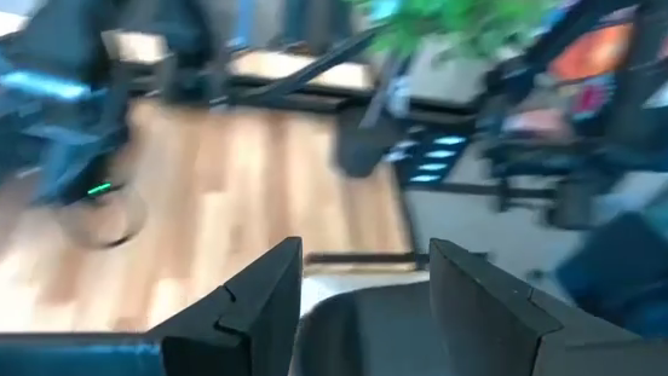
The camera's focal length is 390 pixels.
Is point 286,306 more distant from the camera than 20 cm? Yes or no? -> No.
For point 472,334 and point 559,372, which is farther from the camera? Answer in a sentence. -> Point 472,334 is further.
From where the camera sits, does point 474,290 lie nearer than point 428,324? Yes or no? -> Yes.
